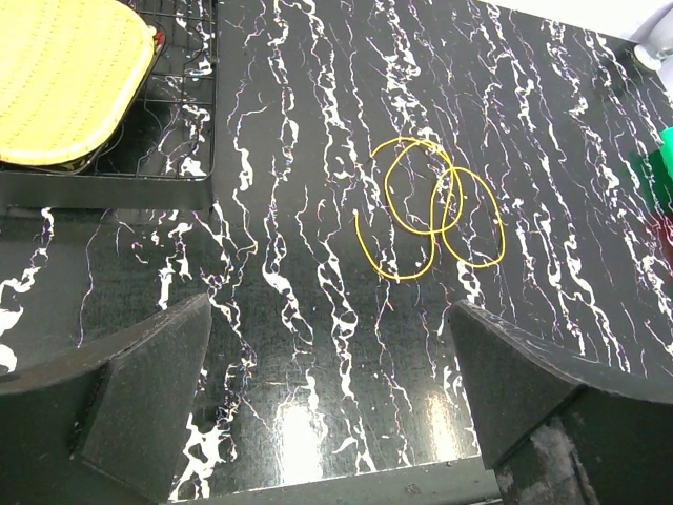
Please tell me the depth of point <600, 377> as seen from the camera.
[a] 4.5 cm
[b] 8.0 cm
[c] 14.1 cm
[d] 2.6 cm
b
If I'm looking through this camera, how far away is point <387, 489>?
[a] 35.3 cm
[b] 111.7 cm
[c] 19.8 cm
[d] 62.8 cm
a
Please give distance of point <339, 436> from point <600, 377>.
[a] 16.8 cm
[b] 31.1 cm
b
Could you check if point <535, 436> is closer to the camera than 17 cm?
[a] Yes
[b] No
a
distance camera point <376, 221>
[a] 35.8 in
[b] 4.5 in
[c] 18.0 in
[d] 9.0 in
c
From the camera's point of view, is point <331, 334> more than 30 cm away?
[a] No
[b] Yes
b
